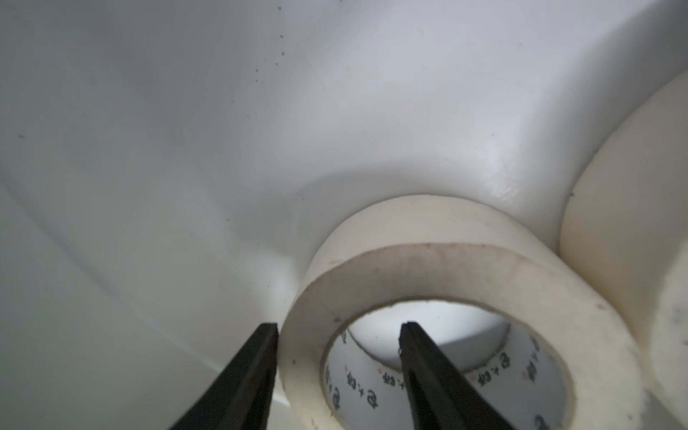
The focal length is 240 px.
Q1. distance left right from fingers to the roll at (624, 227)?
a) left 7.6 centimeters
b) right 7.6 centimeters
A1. b

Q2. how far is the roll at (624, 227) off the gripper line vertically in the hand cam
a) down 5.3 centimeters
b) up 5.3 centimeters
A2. b

